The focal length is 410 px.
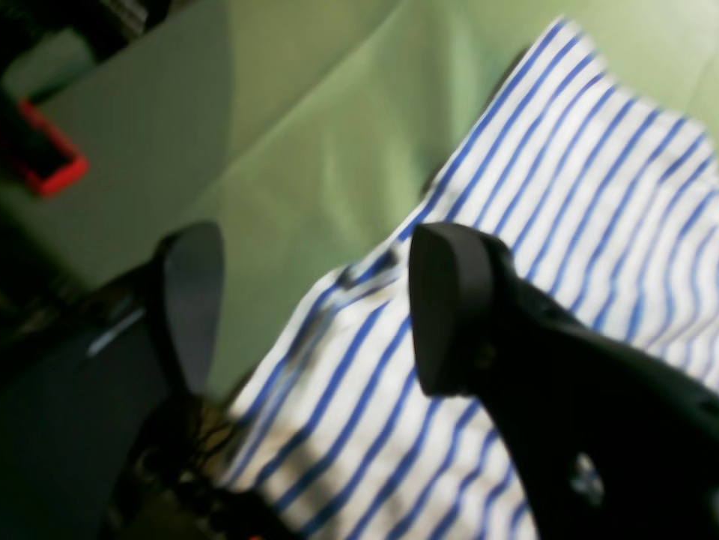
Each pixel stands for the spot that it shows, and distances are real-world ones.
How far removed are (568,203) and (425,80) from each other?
0.137 m

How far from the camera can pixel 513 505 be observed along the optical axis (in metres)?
0.229

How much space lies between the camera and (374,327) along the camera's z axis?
0.233 m

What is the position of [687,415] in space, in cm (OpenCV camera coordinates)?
(4.0, 1.8, 5.4)

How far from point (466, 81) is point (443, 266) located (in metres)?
0.275

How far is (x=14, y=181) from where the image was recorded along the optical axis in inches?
8.14

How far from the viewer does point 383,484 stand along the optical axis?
8.39 inches

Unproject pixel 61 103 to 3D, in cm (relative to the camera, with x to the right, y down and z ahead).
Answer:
(-17.8, -10.0, 22.7)

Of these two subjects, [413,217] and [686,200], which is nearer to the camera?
[413,217]

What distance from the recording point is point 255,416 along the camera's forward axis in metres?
0.204

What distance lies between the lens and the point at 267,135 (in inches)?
10.16

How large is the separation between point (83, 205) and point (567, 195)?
0.319m

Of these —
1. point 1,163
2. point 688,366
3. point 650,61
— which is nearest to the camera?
point 1,163

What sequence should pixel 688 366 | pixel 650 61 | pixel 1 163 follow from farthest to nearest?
pixel 650 61, pixel 688 366, pixel 1 163

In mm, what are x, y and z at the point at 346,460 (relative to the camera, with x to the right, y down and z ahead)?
(-7, 99, 210)

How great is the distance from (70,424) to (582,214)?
32.9 cm

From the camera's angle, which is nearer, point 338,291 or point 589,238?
point 338,291

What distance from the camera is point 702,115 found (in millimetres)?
385

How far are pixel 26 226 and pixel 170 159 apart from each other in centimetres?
8.5

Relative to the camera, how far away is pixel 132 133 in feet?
0.765

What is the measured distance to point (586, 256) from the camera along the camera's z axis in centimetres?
29.9

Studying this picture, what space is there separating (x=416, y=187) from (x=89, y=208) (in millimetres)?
199

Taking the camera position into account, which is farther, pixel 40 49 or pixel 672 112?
pixel 672 112
